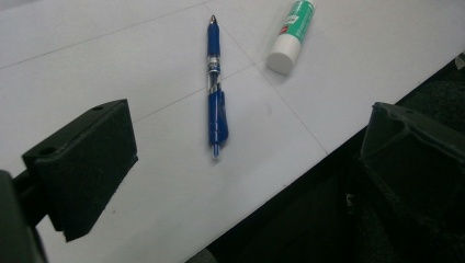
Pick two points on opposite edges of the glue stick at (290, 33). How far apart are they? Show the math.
Actual size ~ 2.3 cm
Endpoints: (280, 29), (302, 39)
Apparent size = sqrt((302 - 280)**2 + (39 - 29)**2) = 24 px
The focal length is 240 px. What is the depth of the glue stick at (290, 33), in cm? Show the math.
Depth = focal length * actual size / apparent size = 240 * 2.3 / 24 = 23.0 cm
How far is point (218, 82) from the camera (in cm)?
20.8
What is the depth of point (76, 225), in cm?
6.4
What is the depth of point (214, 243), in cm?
17.0
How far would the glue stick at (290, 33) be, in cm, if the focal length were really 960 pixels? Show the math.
Depth = focal length * actual size / apparent size = 960 * 2.3 / 24 = 92.0 cm
